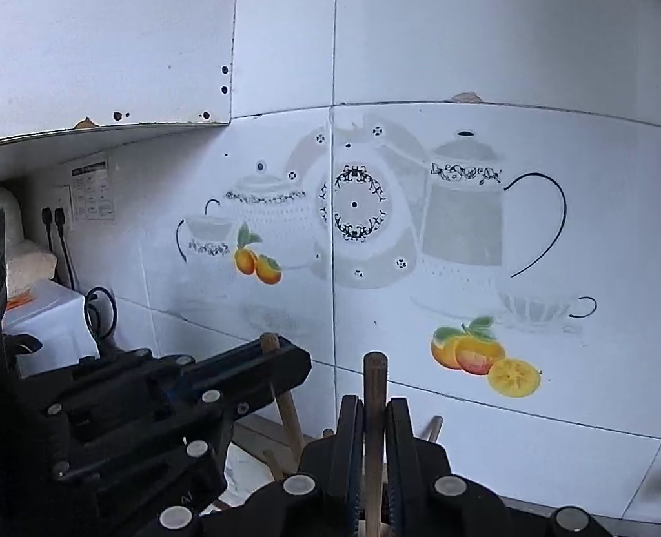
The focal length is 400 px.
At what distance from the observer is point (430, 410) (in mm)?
345

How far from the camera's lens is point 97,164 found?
557 millimetres

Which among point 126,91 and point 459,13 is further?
point 126,91

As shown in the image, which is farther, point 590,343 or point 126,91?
point 126,91

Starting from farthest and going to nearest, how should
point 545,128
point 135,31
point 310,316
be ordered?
1. point 310,316
2. point 135,31
3. point 545,128

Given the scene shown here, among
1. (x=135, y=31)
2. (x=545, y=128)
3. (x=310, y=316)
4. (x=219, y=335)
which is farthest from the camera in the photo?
(x=219, y=335)

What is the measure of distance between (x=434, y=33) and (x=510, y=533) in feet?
1.03

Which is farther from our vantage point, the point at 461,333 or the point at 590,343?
the point at 461,333

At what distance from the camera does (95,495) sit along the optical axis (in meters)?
0.09

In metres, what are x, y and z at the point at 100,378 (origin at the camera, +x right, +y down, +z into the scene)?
(-0.105, 0.046, 0.152)

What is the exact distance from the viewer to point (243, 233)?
41.2 centimetres

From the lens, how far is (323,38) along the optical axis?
1.021 ft

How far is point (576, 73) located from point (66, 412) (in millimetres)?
349

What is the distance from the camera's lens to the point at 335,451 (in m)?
0.09

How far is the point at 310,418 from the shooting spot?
43.2 cm

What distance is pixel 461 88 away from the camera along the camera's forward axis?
264mm

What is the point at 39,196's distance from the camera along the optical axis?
0.74 m

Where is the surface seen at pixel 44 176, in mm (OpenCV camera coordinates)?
(-645, -219, 705)

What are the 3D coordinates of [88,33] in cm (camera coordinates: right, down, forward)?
(-19.5, -18.8, 22.9)

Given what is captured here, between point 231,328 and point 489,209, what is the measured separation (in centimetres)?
32.1

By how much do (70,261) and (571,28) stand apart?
874 millimetres

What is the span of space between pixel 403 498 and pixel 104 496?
0.09m

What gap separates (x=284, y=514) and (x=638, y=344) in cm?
29.4
